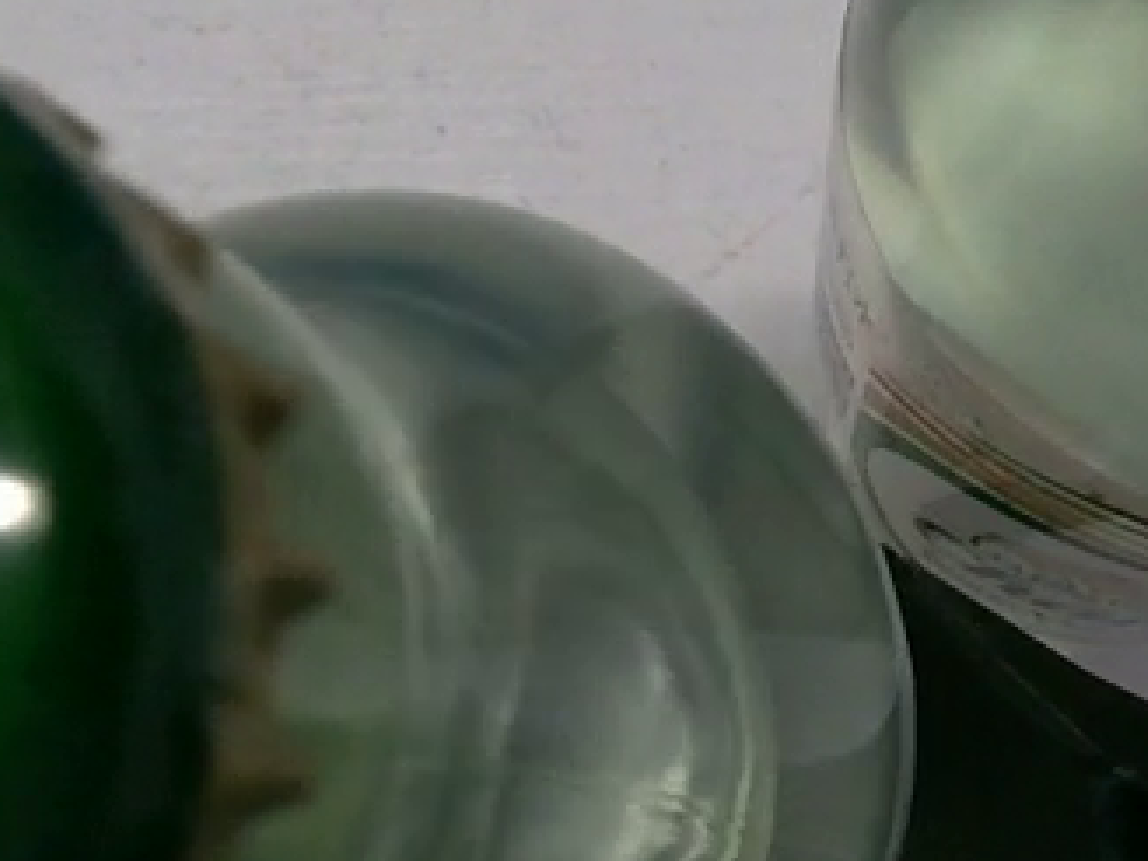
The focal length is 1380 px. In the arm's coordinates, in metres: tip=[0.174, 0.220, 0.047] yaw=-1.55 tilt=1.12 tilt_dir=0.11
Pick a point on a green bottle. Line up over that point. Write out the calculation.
Green bottle: at (589, 778)
Spot straight below the gripper: (564, 628)
Gap right in the picture ≈ 0.021 m
Gap up in the picture ≈ -0.018 m
Picture right, in the arm's axes = (cos(yaw), sin(yaw)) = (cos(-1.55), sin(-1.55)) = (0.021, -1.000)
Picture up, in the arm's axes = (-sin(yaw), cos(yaw)) = (1.000, 0.021)
Move = gap right · picture right + gap up · picture up = 0.021 · (0.021, -1.000) + (-0.018) · (1.000, 0.021) = (-0.018, -0.021) m
Target = tip + move = (0.174, 0.220) + (-0.018, -0.021) = (0.156, 0.199) m
Distance to move = √((-0.018)² + (-0.021)²) = 0.028 m
Lined up to begin with (within 0.02 m)? 0.028 ≥ 0.02, so no
